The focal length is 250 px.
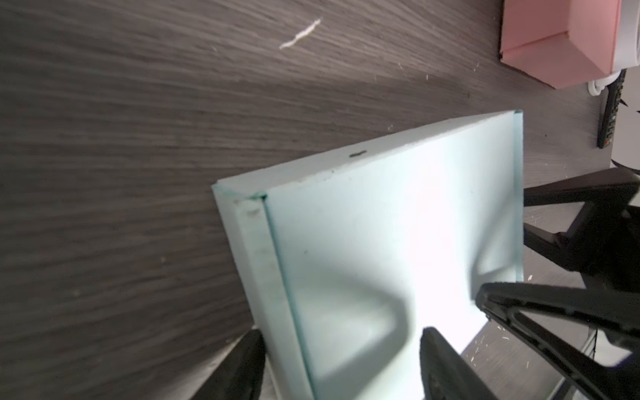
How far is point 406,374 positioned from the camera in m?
0.092

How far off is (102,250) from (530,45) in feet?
0.860

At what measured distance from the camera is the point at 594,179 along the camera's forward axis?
0.434 feet

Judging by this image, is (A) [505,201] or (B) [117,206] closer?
(B) [117,206]

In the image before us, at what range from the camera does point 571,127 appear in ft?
1.005

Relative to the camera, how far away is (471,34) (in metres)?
0.168

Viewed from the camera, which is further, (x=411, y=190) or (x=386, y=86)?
(x=386, y=86)

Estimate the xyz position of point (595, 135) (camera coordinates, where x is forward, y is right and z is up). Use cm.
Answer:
(38.2, 44.8, 9.9)

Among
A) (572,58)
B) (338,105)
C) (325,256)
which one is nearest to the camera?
(325,256)

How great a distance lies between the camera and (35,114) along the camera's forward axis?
0.229 ft

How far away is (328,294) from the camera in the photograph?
73 mm

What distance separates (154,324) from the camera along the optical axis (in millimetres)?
88

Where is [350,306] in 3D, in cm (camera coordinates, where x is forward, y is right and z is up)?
(7.7, 1.0, -3.0)

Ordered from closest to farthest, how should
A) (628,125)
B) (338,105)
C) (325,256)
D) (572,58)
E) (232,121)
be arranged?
(325,256) < (232,121) < (338,105) < (572,58) < (628,125)

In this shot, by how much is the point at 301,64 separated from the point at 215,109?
40 mm

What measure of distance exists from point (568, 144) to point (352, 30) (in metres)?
0.358

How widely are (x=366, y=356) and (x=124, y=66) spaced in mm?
110

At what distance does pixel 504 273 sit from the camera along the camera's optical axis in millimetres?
128

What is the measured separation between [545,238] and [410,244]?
13.5 cm

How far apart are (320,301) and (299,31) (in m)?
0.097

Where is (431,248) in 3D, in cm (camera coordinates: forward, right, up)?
(9.3, 4.2, -1.7)

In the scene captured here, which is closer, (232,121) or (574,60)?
(232,121)

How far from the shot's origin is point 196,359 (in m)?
0.095
